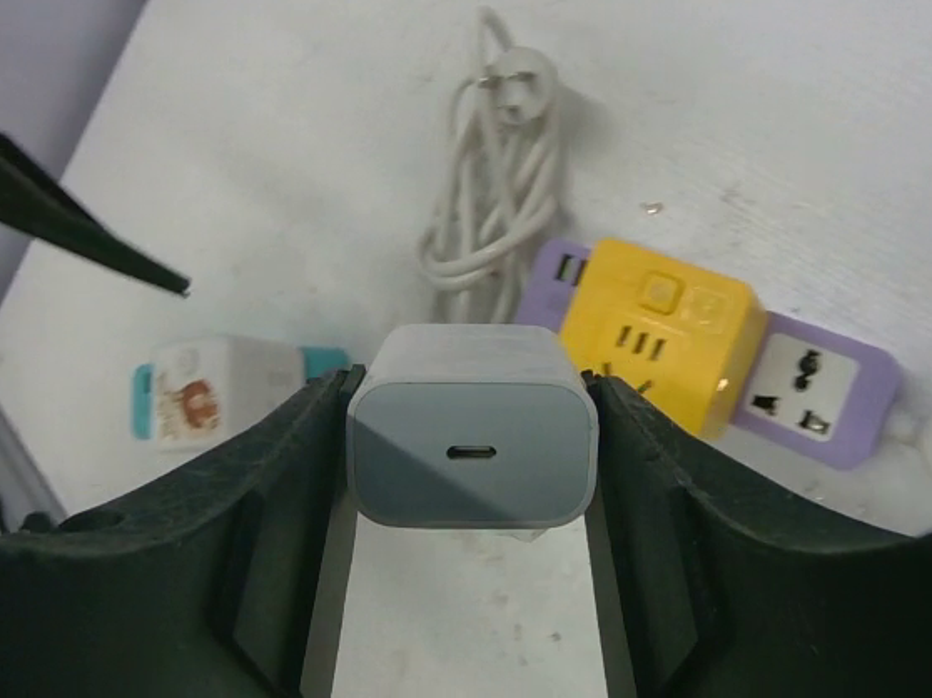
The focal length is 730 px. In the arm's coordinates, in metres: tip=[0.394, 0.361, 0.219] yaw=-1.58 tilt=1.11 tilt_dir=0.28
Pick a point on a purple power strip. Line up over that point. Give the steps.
Purple power strip: at (822, 381)
Spot straight below the gripper: (471, 384)
Error right in the picture ≈ 0.052 m
Error up in the picture ≈ 0.005 m
Picture right, in the arm's axes = (cos(yaw), sin(yaw)) = (cos(-1.58), sin(-1.58)) = (-0.009, -1.000)
Picture up, in the arm's axes = (-sin(yaw), cos(yaw)) = (1.000, -0.009)
Move = error right × picture right + error up × picture up = 0.052 × (-0.009, -1.000) + 0.005 × (1.000, -0.009) = (0.005, -0.052) m
Goal = tip + move = (0.394, 0.361) + (0.005, -0.052) = (0.399, 0.309) m
Distance to move = √(0.005² + (-0.052)²) = 0.052 m
Lined up to begin with (within 0.02 m)? 0.052 ≥ 0.02, so no
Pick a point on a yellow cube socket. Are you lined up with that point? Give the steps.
Yellow cube socket: at (665, 321)
Spot straight below the gripper: (471, 384)
Error right in the picture ≈ 0.009 m
Error up in the picture ≈ 0.025 m
Picture right, in the arm's axes = (cos(yaw), sin(yaw)) = (cos(-1.58), sin(-1.58)) = (-0.009, -1.000)
Picture up, in the arm's axes = (-sin(yaw), cos(yaw)) = (1.000, -0.009)
Move = error right × picture right + error up × picture up = 0.009 × (-0.009, -1.000) + 0.025 × (1.000, -0.009) = (0.025, -0.009) m
Goal = tip + move = (0.394, 0.361) + (0.025, -0.009) = (0.419, 0.352) m
Distance to move = √(0.025² + (-0.009)²) = 0.027 m
Lined up (within 0.02 m)? 0.027 ≥ 0.02, so no
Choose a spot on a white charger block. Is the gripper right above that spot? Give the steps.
White charger block: at (473, 418)
Spot straight below the gripper: (471, 384)
Error right in the picture ≈ 0.018 m
Error up in the picture ≈ -0.007 m
Picture right, in the arm's axes = (cos(yaw), sin(yaw)) = (cos(-1.58), sin(-1.58)) = (-0.009, -1.000)
Picture up, in the arm's axes = (-sin(yaw), cos(yaw)) = (1.000, -0.009)
Move = error right × picture right + error up × picture up = 0.018 × (-0.009, -1.000) + (-0.007) × (1.000, -0.009) = (-0.007, -0.018) m
Goal = tip + move = (0.394, 0.361) + (-0.007, -0.018) = (0.387, 0.343) m
Distance to move = √((-0.007)² + (-0.018)²) = 0.019 m
Lined up (within 0.02 m)? 0.019 < 0.02, so yes
